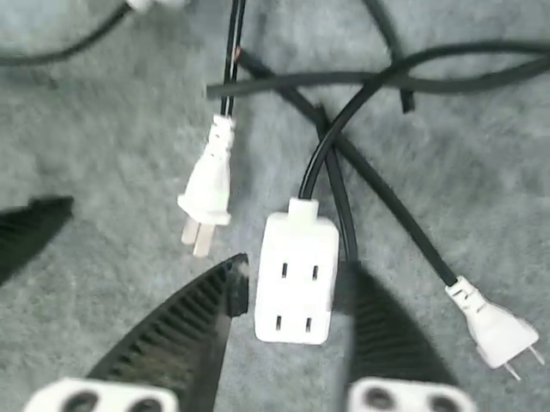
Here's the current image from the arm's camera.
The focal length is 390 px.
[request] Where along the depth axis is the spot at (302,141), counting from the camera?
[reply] Approx. 6.9 inches.
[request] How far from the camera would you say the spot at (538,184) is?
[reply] Approx. 6.7 inches.
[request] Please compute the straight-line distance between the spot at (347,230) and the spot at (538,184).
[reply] Approx. 3.3 inches.
